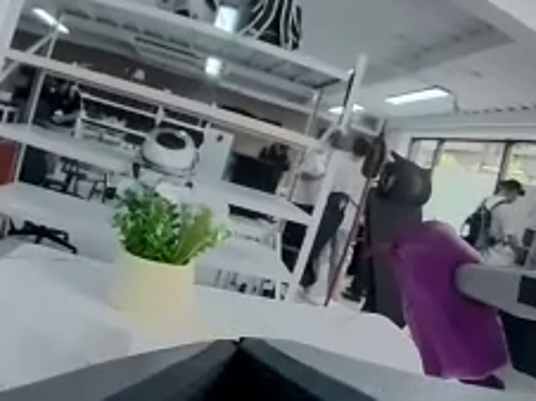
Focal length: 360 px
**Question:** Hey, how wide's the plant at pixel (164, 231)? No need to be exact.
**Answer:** 8 centimeters or so.

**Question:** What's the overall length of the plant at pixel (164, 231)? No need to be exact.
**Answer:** About 14 centimeters.

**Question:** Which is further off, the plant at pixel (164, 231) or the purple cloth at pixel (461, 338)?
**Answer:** The plant is the more distant one.

